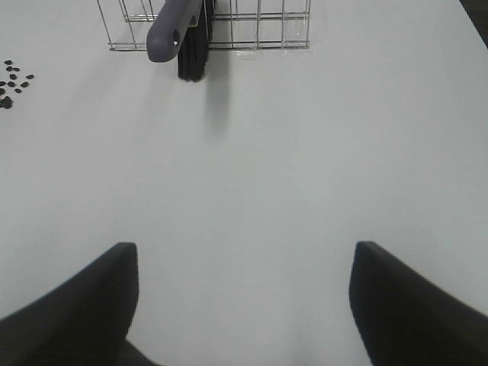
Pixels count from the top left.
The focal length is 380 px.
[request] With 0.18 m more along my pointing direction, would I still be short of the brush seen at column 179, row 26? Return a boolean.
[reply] True
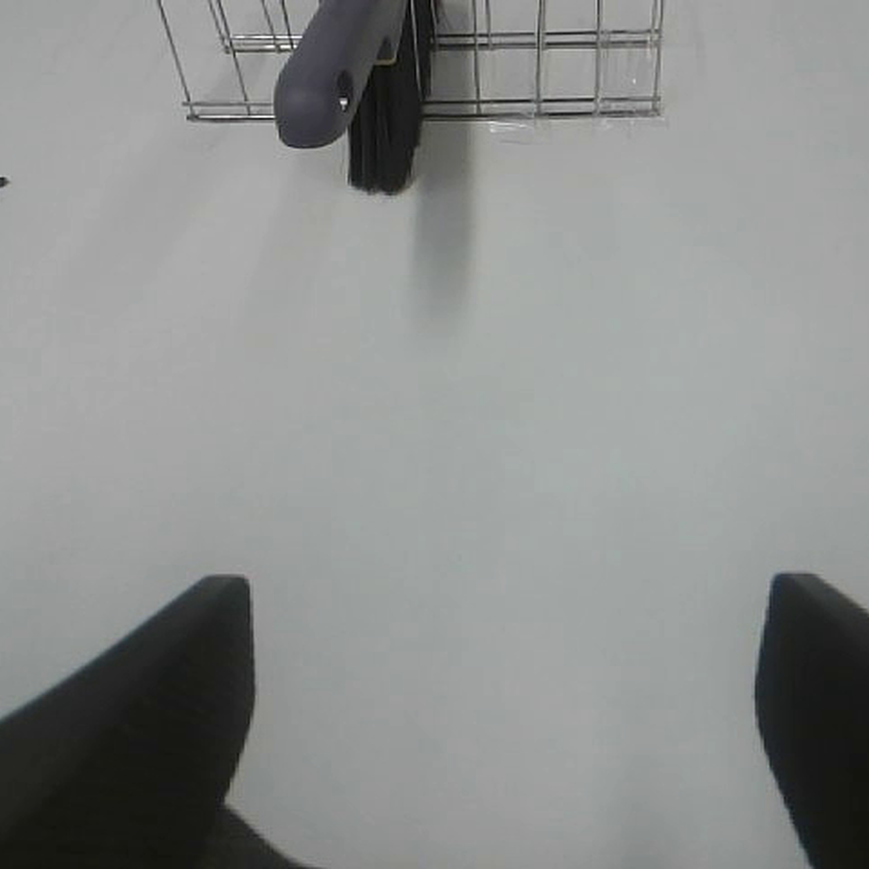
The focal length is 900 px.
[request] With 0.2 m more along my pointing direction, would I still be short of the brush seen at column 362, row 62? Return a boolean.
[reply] True
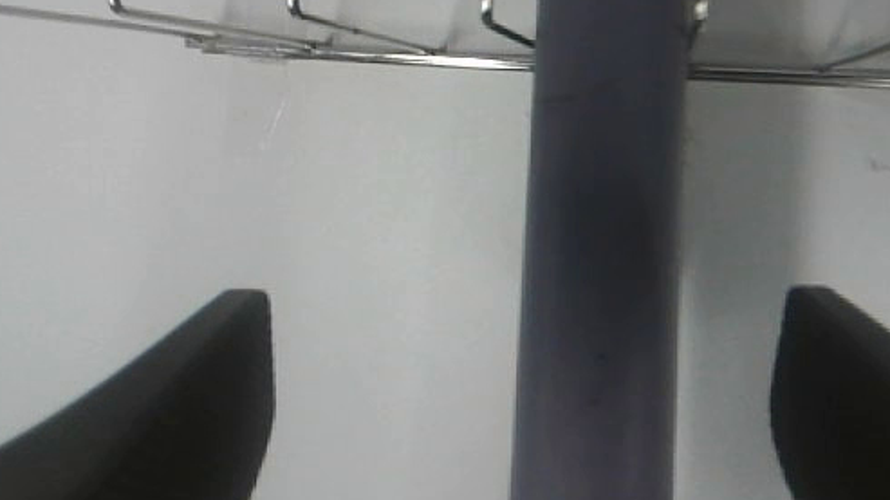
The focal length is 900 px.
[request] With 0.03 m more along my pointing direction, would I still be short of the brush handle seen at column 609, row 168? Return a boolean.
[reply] True
